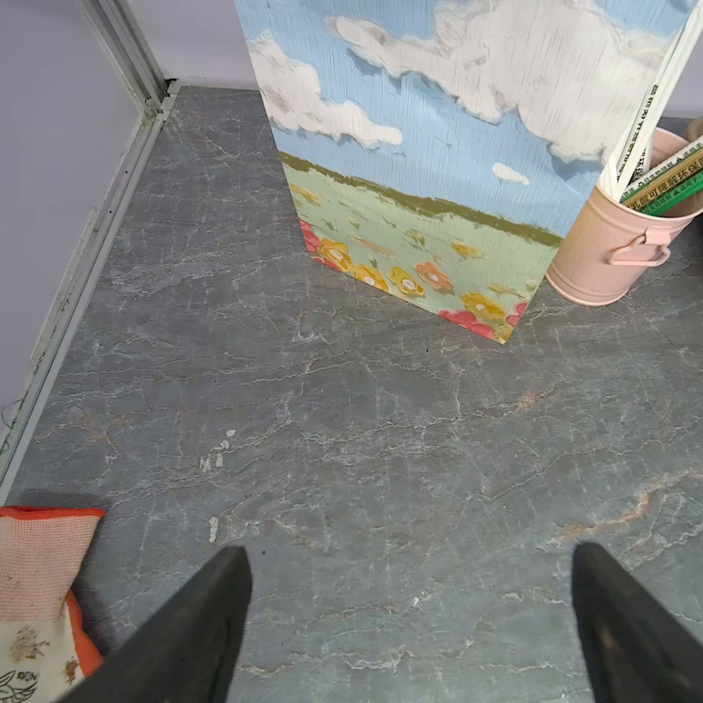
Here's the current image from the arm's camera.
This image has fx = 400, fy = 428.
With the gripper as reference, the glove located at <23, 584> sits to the left.
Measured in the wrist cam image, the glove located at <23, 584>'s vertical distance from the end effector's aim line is 0.173 metres down.
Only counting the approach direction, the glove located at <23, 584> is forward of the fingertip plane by 0.117 metres.
